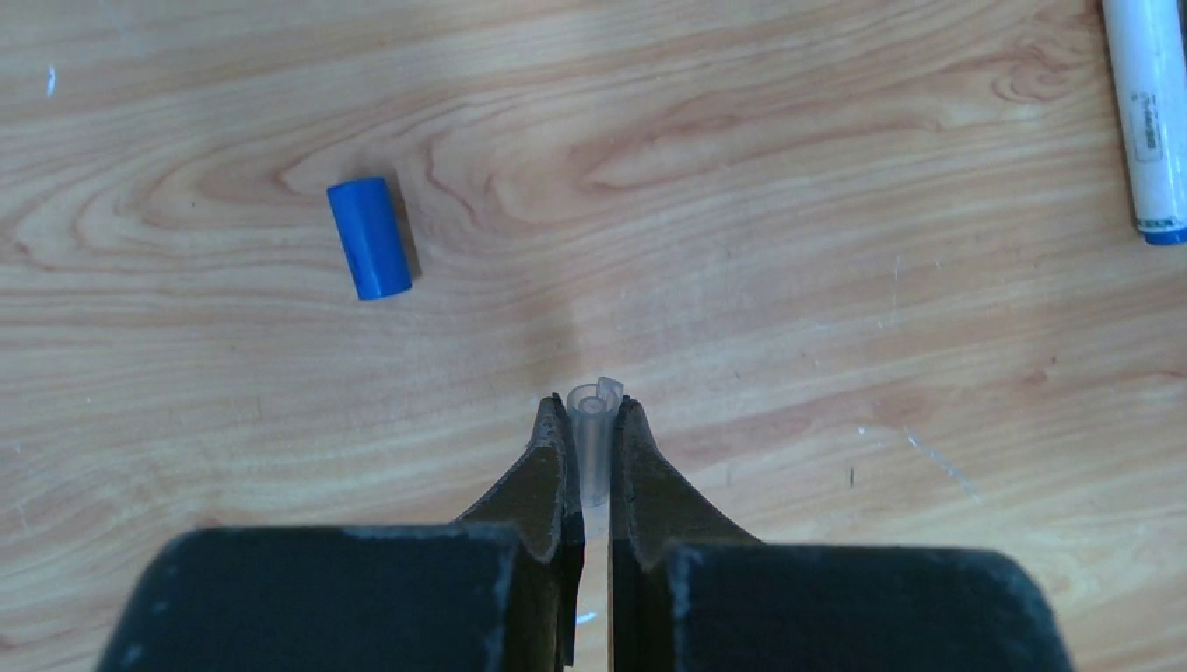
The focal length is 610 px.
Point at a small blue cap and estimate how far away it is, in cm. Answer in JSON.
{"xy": [360, 199], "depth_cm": 15.5}
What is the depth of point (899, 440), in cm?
20.7
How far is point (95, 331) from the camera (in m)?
0.169
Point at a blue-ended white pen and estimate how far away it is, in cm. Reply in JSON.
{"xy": [1155, 119], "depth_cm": 17.4}
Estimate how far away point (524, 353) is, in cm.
18.5
